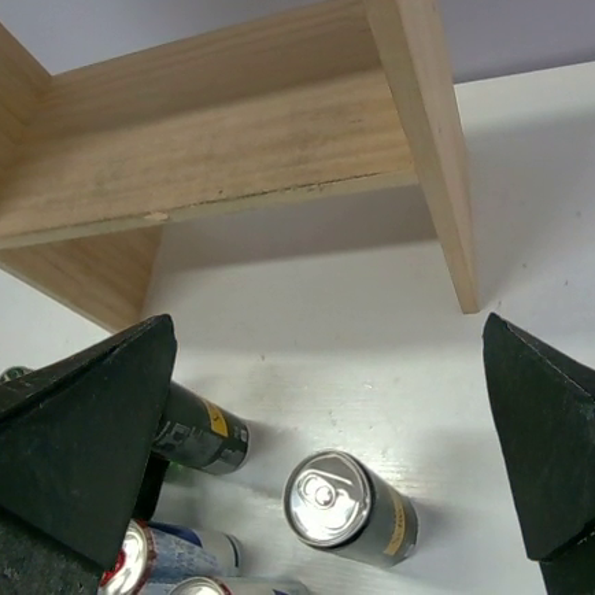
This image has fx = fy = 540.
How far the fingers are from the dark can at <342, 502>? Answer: about 201 millimeters
